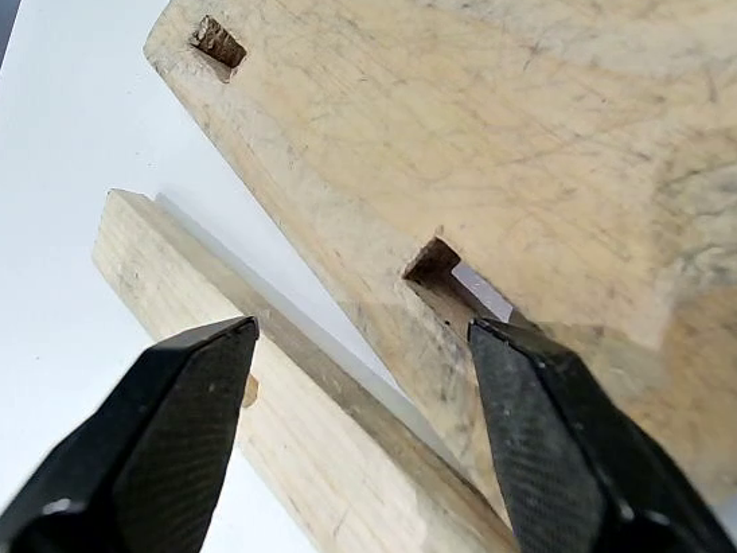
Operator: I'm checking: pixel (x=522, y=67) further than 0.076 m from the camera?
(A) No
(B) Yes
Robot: (B) Yes
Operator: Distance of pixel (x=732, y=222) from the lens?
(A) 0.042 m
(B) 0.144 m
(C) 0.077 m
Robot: (C) 0.077 m
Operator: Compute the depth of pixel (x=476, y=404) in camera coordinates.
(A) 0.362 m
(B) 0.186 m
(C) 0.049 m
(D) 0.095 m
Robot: (D) 0.095 m
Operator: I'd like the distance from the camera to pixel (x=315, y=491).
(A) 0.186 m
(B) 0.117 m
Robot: (B) 0.117 m
